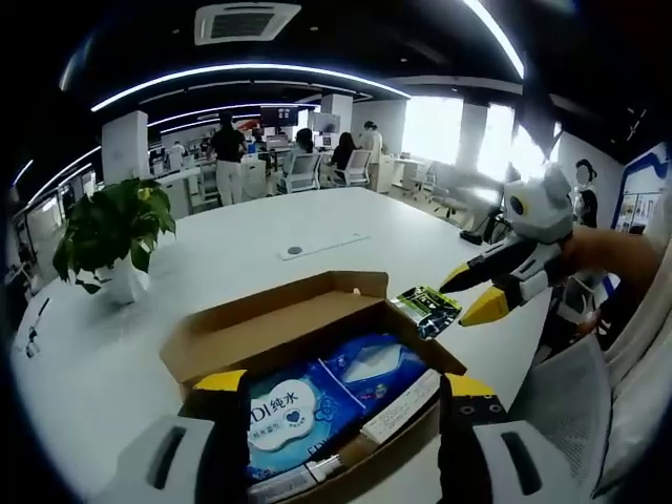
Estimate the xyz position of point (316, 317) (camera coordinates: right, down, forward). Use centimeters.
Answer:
(-4.2, 6.0, 30.1)

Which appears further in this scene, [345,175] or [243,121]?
[243,121]

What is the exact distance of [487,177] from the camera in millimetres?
3184

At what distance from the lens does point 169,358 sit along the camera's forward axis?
0.576ft

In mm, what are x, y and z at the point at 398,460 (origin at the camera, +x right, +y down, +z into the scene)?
(64, 230, 196)

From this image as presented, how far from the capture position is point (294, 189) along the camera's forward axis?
2.515 m

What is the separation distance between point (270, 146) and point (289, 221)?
2.675m

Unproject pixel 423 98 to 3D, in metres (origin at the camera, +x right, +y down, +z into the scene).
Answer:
(1.768, -4.046, 3.649)

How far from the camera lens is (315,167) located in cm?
252.4

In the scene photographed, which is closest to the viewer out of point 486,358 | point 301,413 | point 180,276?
point 301,413

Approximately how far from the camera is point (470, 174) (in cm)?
342.3

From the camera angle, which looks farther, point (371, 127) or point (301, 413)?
point (371, 127)

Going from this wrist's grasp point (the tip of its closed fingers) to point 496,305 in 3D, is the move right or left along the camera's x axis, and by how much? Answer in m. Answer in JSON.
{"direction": "right", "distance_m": 0.137}

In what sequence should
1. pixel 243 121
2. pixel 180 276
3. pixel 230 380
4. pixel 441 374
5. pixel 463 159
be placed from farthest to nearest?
pixel 243 121 > pixel 463 159 > pixel 180 276 > pixel 441 374 > pixel 230 380

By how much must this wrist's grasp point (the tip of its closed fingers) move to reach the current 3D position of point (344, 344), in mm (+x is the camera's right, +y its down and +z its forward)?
(0, 43, 160)

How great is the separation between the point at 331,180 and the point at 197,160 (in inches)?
138.64

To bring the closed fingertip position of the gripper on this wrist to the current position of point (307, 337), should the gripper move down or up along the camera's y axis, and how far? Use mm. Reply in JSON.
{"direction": "down", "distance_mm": 25}

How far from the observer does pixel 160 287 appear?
412mm

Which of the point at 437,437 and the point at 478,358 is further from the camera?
the point at 478,358

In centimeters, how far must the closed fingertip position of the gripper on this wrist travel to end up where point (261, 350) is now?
14.3

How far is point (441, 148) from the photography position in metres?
3.873

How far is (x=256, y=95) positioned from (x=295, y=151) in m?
4.244

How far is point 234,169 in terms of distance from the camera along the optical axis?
7.185ft

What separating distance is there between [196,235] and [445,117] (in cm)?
505.9

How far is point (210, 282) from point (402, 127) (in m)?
5.469

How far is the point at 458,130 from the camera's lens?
3439 mm

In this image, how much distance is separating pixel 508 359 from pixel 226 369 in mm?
467
